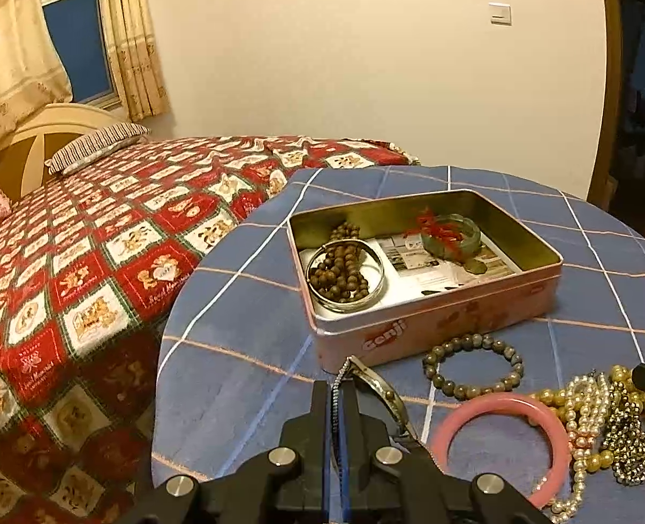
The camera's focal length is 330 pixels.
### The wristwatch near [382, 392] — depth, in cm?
12.0 cm

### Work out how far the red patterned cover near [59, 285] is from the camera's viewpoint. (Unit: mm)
344 mm

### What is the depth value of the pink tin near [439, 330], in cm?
20.3 cm

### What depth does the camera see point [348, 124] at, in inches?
66.5 in

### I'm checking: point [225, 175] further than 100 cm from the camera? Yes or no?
No

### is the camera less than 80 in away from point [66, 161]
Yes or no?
Yes

